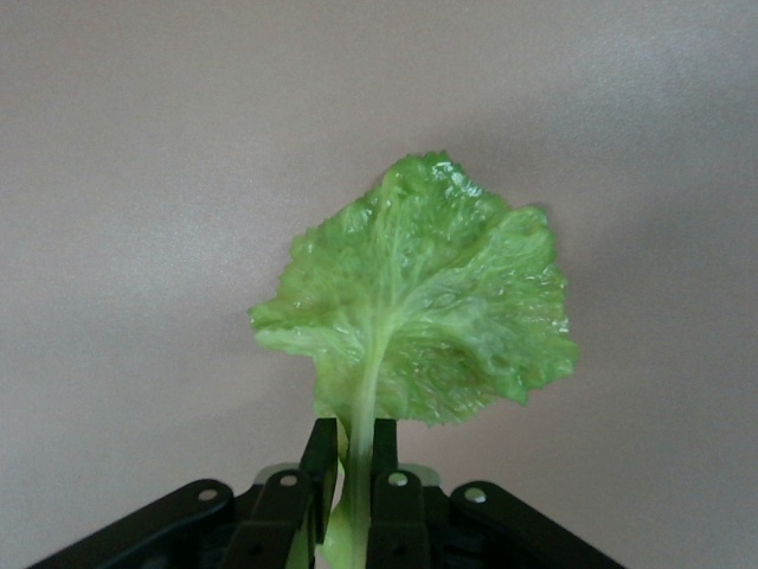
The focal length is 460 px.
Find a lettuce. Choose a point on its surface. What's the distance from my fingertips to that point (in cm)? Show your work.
Where the fingertips would meet: at (353, 463), depth ≈ 16.4 cm
Lettuce: at (422, 296), depth ≈ 16.0 cm
Forward = object depth - fingertip depth = 16.0 - 16.4 = -0.4 cm
Right of the fingertips ≈ 2.4 cm
Down from the fingertips ≈ -6.0 cm
Distance = √(forward² + right² + down²) = √((-0.4)² + 2.4² + (-6.0)²) = 6.5 cm
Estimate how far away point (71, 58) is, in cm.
20.1
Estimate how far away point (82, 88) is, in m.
0.203
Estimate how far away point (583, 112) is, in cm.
19.5
